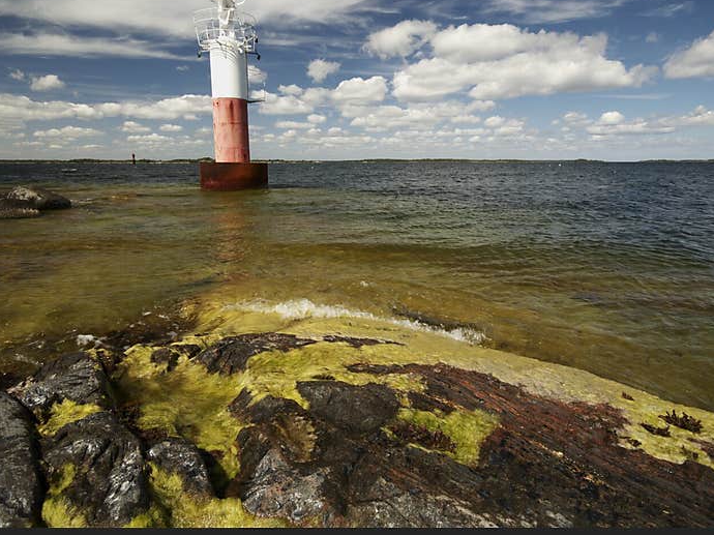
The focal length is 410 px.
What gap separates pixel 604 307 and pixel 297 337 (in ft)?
26.6

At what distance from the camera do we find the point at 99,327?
26.9ft

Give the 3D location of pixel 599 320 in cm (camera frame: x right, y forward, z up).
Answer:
(562, 969, -122)

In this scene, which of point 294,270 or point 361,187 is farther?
point 361,187

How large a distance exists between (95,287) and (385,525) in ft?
33.6

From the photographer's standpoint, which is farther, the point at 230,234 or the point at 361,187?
the point at 361,187

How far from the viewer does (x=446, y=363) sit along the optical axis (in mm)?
6194

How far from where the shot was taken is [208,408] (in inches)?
203

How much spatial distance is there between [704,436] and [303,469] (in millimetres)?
4653

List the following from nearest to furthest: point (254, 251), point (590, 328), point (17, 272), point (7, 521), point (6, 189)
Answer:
1. point (7, 521)
2. point (590, 328)
3. point (17, 272)
4. point (254, 251)
5. point (6, 189)

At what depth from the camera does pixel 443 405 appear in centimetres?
492

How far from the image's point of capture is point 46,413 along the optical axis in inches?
174

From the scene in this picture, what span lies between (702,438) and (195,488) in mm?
5512

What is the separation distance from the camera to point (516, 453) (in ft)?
13.7

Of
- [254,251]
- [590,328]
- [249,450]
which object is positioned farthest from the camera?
[254,251]

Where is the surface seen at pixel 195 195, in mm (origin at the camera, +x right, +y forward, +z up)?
(-14906, 37609, 6675)

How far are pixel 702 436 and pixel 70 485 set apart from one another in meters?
6.58

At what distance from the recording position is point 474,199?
136 feet

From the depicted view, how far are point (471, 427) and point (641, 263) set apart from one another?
14.2 m

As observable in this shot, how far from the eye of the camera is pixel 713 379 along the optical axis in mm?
7282

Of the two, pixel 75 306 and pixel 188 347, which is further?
pixel 75 306

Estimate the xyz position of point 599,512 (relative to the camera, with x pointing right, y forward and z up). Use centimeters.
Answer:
(203, 353, -205)

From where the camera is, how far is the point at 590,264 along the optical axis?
14959 mm
